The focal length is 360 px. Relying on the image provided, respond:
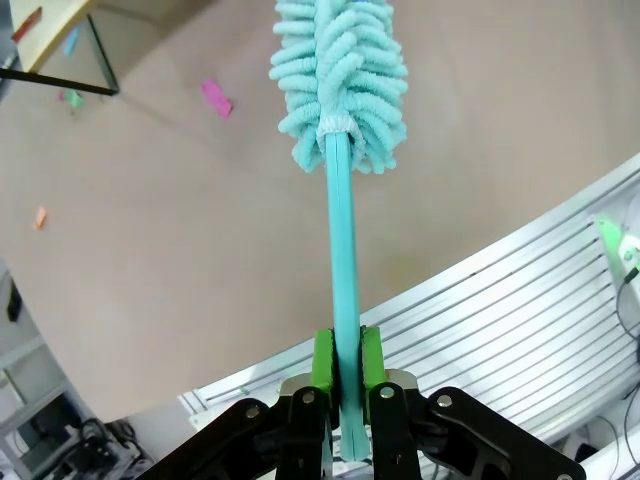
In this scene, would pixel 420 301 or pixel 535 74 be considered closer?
pixel 535 74

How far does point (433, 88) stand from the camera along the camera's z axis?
34.7 cm

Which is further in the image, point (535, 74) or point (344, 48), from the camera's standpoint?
point (535, 74)

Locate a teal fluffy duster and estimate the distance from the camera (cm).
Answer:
[340,70], 12.6 cm

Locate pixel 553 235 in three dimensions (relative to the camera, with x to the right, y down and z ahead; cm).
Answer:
(36.2, -1.8, 49.8)

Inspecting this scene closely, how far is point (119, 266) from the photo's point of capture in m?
0.442

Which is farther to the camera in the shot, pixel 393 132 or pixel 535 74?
pixel 535 74

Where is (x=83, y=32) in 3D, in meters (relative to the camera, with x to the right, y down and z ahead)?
(-0.353, -0.313, 0.379)

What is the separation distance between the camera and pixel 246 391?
618mm

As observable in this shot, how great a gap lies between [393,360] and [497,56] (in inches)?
18.39

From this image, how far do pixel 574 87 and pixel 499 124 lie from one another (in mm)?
116

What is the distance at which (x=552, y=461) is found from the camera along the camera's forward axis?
6.7 centimetres

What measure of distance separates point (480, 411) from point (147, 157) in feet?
1.439

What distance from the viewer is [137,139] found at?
40.1 centimetres

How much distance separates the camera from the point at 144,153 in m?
0.403

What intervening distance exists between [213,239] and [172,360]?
0.192 m

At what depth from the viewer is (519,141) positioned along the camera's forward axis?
1.134 feet

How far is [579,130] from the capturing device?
331 mm
